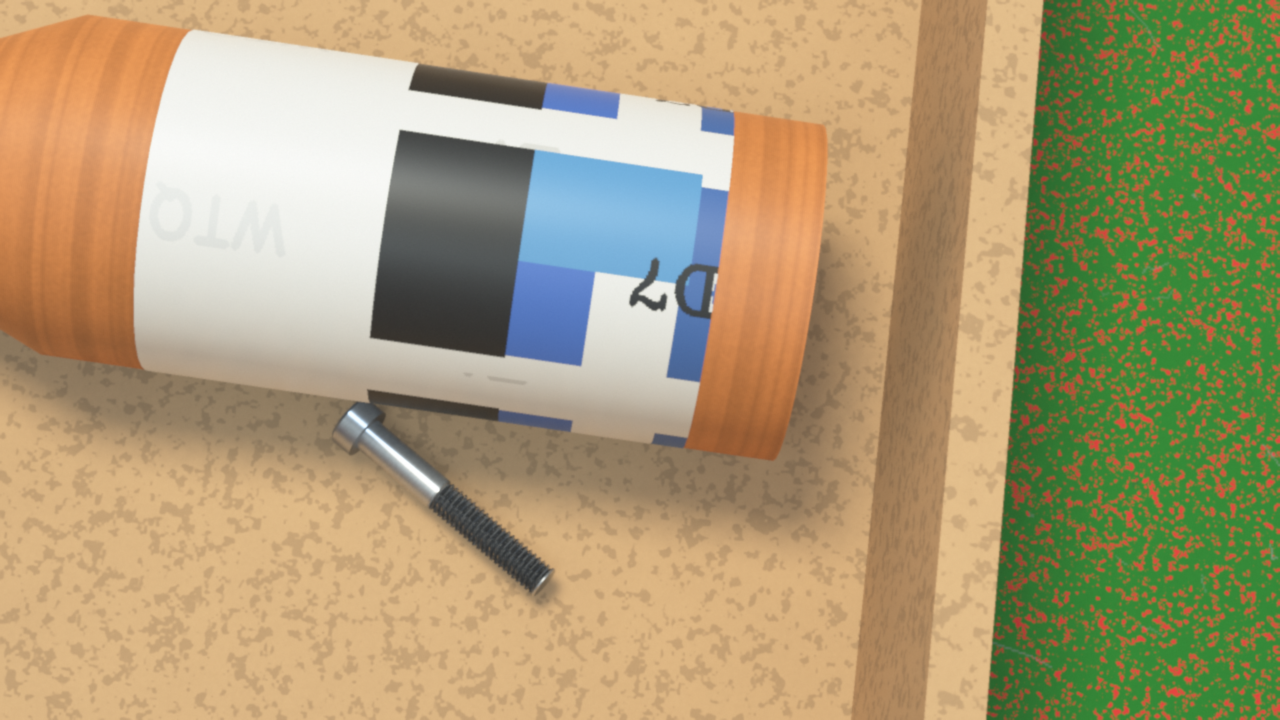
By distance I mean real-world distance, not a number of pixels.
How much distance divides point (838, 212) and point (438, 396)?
9.0 cm

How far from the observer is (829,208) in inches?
17.50

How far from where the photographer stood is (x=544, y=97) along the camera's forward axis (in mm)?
393

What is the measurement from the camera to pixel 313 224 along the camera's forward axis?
378 mm

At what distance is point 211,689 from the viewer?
40.7cm

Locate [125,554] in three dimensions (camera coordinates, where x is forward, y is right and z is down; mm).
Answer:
(413, -86, 32)

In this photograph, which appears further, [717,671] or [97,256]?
[717,671]

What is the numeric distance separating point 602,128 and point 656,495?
0.230ft

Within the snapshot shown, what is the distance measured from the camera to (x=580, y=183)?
0.381 m

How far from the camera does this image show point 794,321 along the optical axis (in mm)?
381

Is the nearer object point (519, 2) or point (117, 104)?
point (117, 104)

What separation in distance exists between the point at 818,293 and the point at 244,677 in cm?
12.0

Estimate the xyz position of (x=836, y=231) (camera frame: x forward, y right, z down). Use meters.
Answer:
(0.443, 0.035, -0.023)

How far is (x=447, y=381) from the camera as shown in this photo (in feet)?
1.279

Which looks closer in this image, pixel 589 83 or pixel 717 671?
pixel 717 671

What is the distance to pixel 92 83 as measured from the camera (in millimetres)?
381

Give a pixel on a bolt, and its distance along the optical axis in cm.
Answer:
[438,493], 41.4 cm

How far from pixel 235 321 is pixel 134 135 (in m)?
0.032
